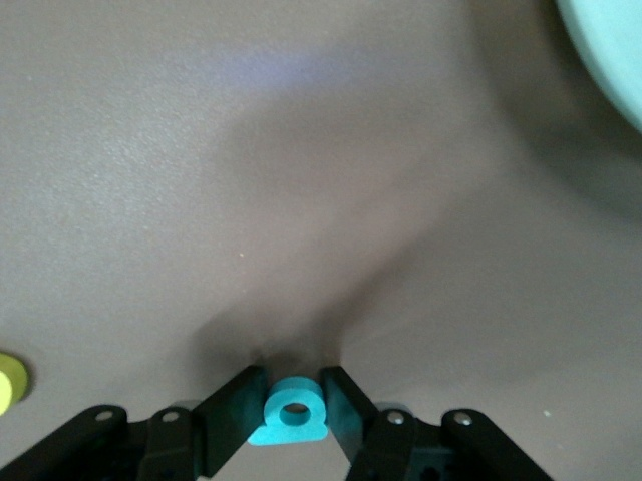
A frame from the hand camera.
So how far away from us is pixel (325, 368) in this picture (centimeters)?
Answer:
It's roughly 14.9 cm from the lens.
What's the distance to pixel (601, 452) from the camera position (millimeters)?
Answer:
Close to 163 mm.
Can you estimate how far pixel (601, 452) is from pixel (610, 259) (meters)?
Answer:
0.087 m
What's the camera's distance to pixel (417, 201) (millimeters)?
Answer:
Close to 134 mm.
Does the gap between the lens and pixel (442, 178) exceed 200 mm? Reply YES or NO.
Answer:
NO
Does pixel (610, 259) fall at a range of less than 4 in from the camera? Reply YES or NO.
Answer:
NO
